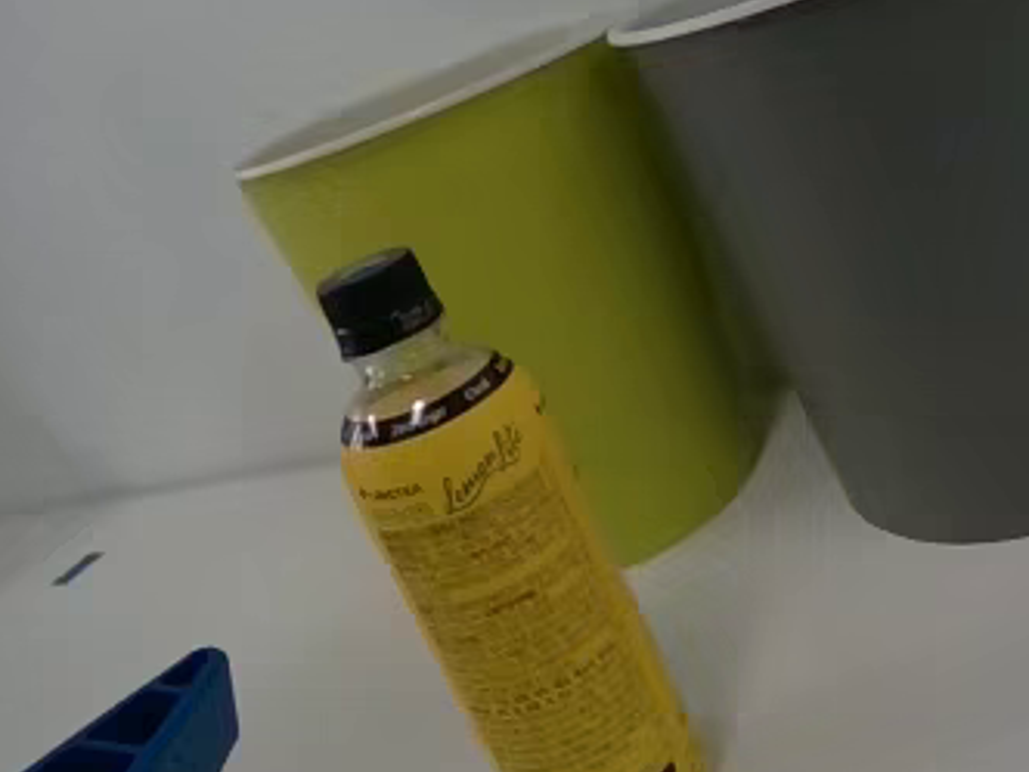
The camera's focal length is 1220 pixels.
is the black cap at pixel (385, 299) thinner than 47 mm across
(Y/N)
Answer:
Y.
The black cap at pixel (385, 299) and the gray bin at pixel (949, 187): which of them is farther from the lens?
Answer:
I think the gray bin.
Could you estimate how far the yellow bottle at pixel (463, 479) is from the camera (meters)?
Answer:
Roughly 0.338 m from the viewpoint.
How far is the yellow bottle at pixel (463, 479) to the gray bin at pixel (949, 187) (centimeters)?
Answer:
Close to 19.1 cm.
